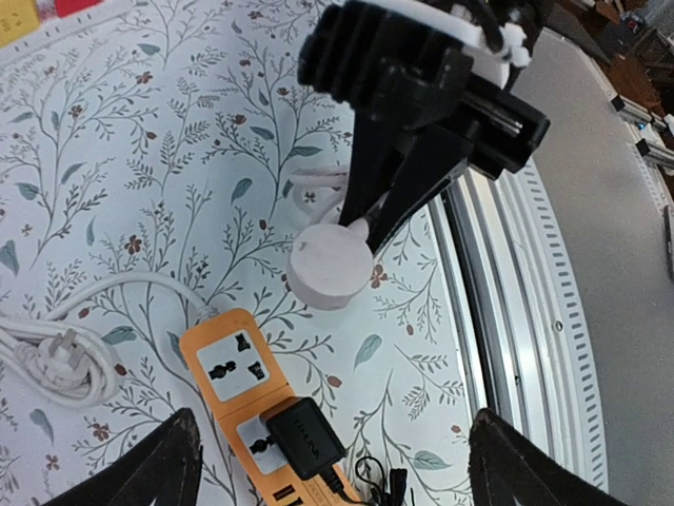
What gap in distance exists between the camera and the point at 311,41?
2.82 inches

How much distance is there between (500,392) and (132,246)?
315 mm

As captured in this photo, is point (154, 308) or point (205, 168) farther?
point (205, 168)

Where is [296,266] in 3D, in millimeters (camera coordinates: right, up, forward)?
(-15, -7, 143)

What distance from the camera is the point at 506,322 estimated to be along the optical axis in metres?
0.287

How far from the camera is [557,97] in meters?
0.464

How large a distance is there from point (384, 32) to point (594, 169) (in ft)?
1.677

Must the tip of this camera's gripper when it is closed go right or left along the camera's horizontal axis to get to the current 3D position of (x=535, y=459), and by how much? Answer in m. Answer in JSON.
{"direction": "right", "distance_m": 0.045}

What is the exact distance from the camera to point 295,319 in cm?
24.7

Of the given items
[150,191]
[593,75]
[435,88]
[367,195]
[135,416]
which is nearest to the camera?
[435,88]

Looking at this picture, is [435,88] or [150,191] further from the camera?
[150,191]

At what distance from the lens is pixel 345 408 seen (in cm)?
23.1

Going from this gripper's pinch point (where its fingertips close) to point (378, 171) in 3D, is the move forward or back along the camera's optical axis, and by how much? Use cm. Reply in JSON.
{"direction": "forward", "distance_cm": 6.5}

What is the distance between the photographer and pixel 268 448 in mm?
182

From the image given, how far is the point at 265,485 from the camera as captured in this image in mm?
172

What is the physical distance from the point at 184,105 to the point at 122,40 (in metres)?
0.143

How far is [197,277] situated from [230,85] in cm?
19.0

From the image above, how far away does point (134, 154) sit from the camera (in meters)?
0.263

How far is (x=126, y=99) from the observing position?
281mm

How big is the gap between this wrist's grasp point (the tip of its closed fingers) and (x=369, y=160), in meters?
0.112

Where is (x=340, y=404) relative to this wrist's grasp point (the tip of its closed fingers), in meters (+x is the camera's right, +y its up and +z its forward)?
(0.004, -0.055, 0.138)

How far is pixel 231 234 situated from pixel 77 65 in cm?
27.3

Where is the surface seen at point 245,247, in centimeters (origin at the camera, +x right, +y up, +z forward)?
(-6.4, 0.0, 25.8)

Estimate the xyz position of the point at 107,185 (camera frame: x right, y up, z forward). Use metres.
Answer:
(-0.182, 0.050, 0.248)

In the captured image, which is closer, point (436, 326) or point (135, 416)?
point (135, 416)

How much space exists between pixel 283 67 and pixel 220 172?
0.145 metres

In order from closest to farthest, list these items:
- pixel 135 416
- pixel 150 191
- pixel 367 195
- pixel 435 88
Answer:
1. pixel 435 88
2. pixel 367 195
3. pixel 135 416
4. pixel 150 191
